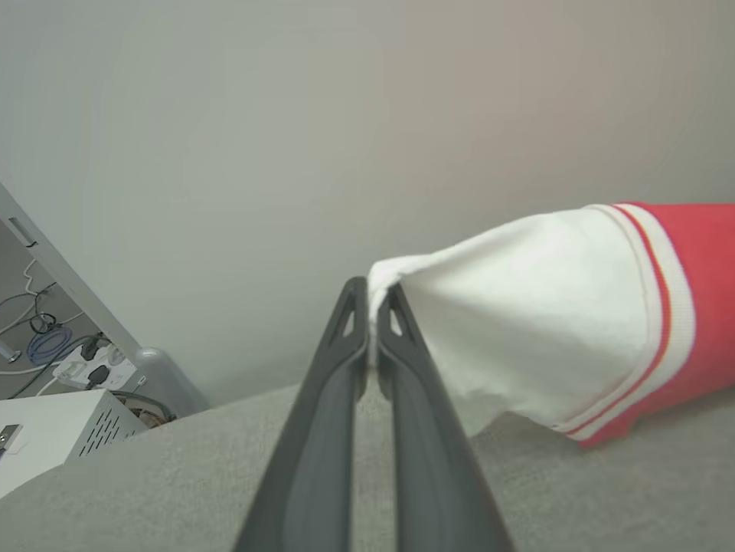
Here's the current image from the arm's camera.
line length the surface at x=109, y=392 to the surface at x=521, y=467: 24 in
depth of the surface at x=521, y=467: 7 in
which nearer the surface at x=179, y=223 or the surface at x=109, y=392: the surface at x=179, y=223
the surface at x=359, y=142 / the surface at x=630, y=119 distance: 11 in
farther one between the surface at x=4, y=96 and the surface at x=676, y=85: the surface at x=676, y=85
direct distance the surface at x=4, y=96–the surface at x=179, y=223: 6 in
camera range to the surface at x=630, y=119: 15 in
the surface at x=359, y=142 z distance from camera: 13 in
